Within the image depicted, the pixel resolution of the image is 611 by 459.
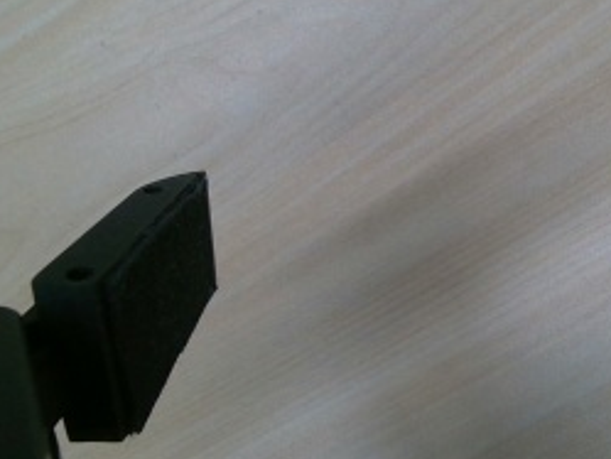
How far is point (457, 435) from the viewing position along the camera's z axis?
0.517ft

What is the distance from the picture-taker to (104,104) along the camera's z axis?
17.7 centimetres

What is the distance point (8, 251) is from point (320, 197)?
0.104m

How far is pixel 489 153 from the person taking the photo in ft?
0.493

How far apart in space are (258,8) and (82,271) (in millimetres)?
115

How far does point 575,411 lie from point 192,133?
0.143 metres

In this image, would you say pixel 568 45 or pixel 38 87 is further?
pixel 38 87

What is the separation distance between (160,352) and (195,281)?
0.054 feet

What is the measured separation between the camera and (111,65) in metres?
0.176

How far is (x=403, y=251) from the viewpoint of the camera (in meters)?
0.158

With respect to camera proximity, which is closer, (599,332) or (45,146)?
(599,332)

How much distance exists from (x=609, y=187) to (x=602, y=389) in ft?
0.194

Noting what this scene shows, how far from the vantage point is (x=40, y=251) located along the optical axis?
185mm

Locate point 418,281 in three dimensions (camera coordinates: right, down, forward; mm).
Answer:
(34, 15, 158)

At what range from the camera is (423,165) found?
0.155 m

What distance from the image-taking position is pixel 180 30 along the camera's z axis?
6.68 inches

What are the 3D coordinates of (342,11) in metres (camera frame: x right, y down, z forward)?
(0.011, -0.066, 0.158)

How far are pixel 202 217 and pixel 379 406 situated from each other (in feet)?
0.301

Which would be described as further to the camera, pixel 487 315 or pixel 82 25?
pixel 82 25

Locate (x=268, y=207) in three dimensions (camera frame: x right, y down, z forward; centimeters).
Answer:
(-1.1, -0.7, 16.7)

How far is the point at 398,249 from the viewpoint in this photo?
0.158 metres
